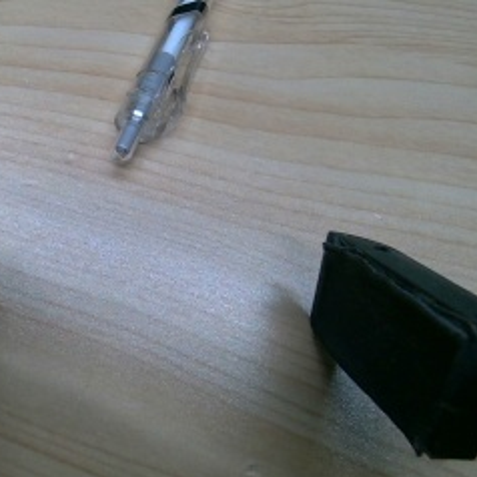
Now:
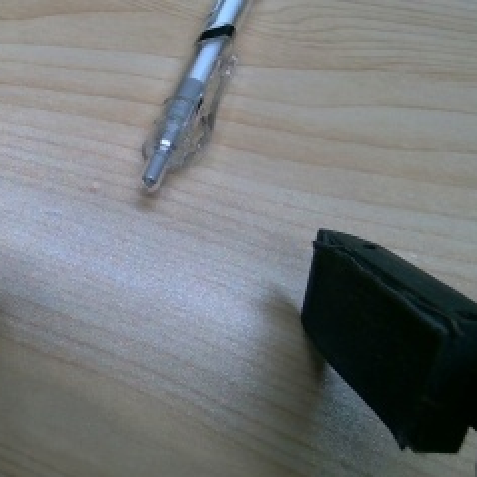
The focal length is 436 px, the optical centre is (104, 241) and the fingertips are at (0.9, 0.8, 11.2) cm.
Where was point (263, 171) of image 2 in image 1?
[234, 140]
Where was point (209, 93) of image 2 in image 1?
[180, 66]
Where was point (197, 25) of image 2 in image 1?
[169, 2]
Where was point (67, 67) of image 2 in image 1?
[43, 45]
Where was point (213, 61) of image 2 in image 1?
[184, 35]
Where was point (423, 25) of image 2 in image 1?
out of view
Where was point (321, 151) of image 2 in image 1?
[290, 120]
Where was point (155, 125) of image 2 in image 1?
[127, 96]
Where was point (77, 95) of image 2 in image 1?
[53, 72]
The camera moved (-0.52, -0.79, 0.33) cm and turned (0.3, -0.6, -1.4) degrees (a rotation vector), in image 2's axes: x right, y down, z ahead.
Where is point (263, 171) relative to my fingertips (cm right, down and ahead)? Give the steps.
In image 1: (234, 140)
Lens distortion: small
Corrected for the turn = (234, 140) rotated by (-0.3, 0.6, 1.4) degrees = (241, 145)
Parallax in y = 145 − 171 = -26 px
Pixels from centre = 145 − 241 = -96 px
Depth = (focal length × move down − pixels from centre × move ahead) / parallax = (436 × (-0.79) − (-96) × 0.33) / (-26) = (-344.44 − (-31.68)) / (-26) = -312.76 / (-26) = 12.0 cm
Right of the camera = (x − centre x) × depth / focal length = (263 − 104) × 12.0 / 436 = 4.4 cm
Down from the camera = (y − centre y) × depth / focal length = (171 − 241) × 12.0 / 436 = -1.9 cm
Offset = (right, down, depth) − fingertips = (4.4, -1.9, 12.0) − (0.9, 0.8, 11.2) = (3.5, -2.7, 0.8) cm
Between the fingers? no
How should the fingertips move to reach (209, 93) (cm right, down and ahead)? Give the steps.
In image 1: (180, 66)
Lens distortion: small
Corrected for the turn = (180, 66) rotated by (-0.3, 0.6, 1.4) degrees = (189, 70)
Parallax in y = 70 − 93 = -23 px
Pixels from centre = 70 − 241 = -171 px
Depth = (focal length × move down − pixels from centre × move ahead) / parallax = (436 × (-0.79) − (-171) × 0.33) / (-23) = (-344.44 − (-56.43)) / (-23) = -288.01 / (-23) = 12.5 cm
Right of the camera = (x − centre x) × depth / focal length = (209 − 104) × 12.5 / 436 = 3.0 cm
Down from the camera = (y − centre y) × depth / focal length = (93 − 241) × 12.5 / 436 = -4.2 cm
Offset = (right, down, depth) − fingertips = (3.0, -4.2, 12.5) − (0.9, 0.8, 11.2) = (2.1, -5.0, 1.3) cm
Between the fingers? no
